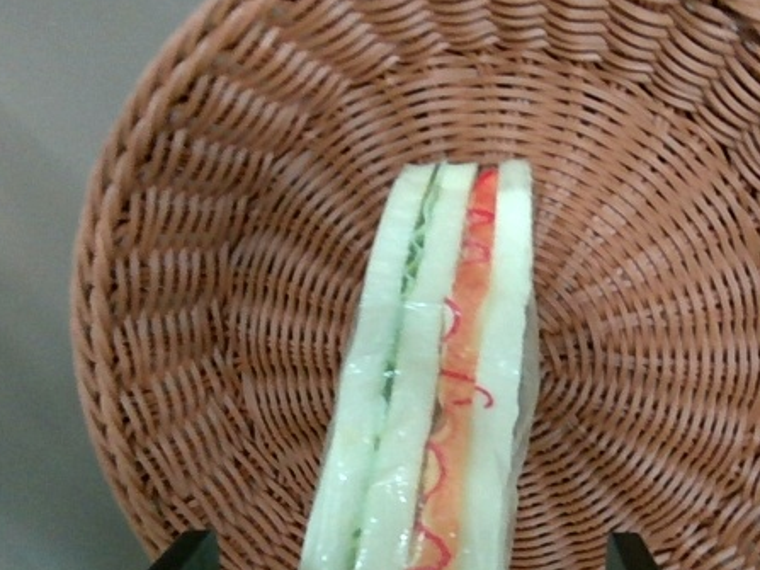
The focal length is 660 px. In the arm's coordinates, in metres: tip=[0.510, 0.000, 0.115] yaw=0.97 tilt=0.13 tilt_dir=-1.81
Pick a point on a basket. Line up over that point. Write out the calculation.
Basket: at (733, 218)
Where the gripper would land: (418, 541)
Gap right in the image ~ 0.097 m
Gap up in the image ~ 0.074 m
Image right, in the arm's axes = (cos(yaw), sin(yaw)) = (cos(0.97), sin(0.97)) = (0.565, 0.825)
Image up, in the arm's axes = (-sin(yaw), cos(yaw)) = (-0.825, 0.565)
Move = gap right * image right + gap up * image up = 0.097 * (0.565, 0.825) + 0.074 * (-0.825, 0.565) = (-0.006, 0.122) m
Target = tip + move = (0.510, 0.000) + (-0.006, 0.122) = (0.504, 0.122) m
Distance to move = sqrt((-0.006)**2 + 0.122**2) = 0.122 m
Lined up to begin with (within 0.02 m)? 0.122 >= 0.02, so no
